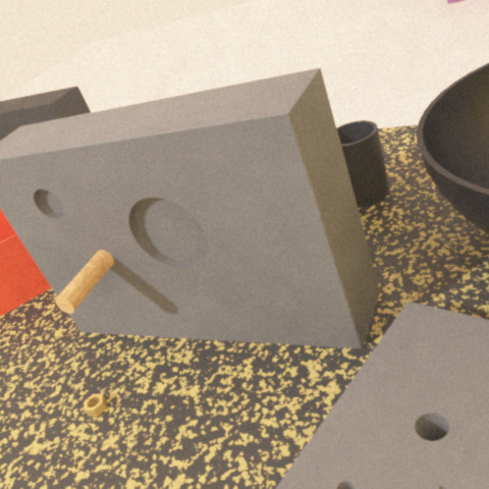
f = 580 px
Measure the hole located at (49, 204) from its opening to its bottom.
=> around 0.4 centimeters
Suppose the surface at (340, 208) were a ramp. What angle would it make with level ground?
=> around 90°
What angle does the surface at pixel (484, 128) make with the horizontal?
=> around 58°
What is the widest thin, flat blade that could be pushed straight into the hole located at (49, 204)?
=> around 1.8 centimeters
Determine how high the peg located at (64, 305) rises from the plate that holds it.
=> around 3.5 centimeters
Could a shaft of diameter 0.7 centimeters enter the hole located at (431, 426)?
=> yep
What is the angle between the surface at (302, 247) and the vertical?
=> around 0°
